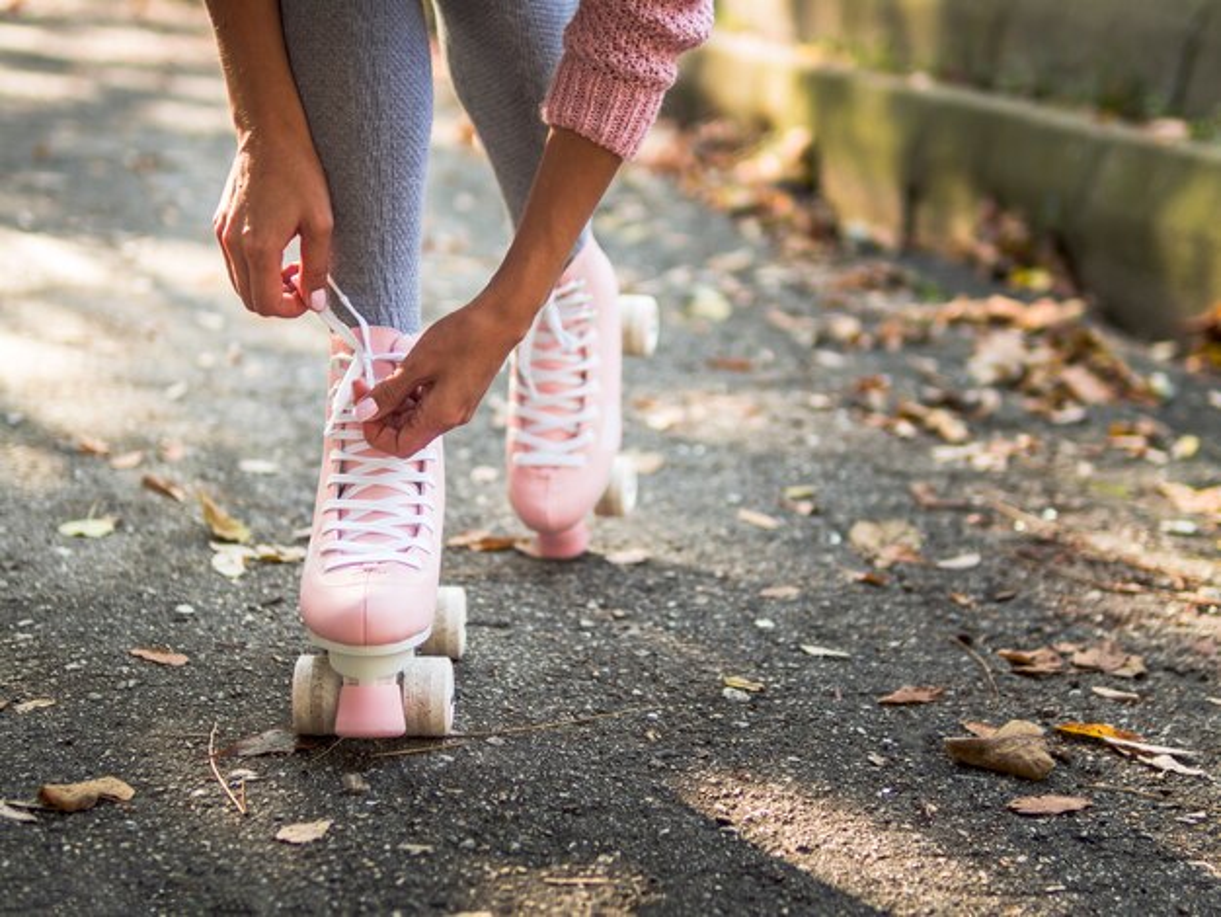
The real-world distance between the twig on ground at x=515, y=730 and the brown leaf at x=1007, y=752 is approximately 0.35 m.
The pink roller skate at x=375, y=570 has a depth from the camera of 1.54 m.
Measured point to point, the spot at pixel x=740, y=566 and the pink roller skate at x=375, y=570 are 0.48 m apart.
Between the twig on ground at x=515, y=730 and the spot at pixel x=740, y=566, the one that comes first in depth is the twig on ground at x=515, y=730.
From where the picture was taken, the brown leaf at x=1007, y=752 is about 1.58 m away.
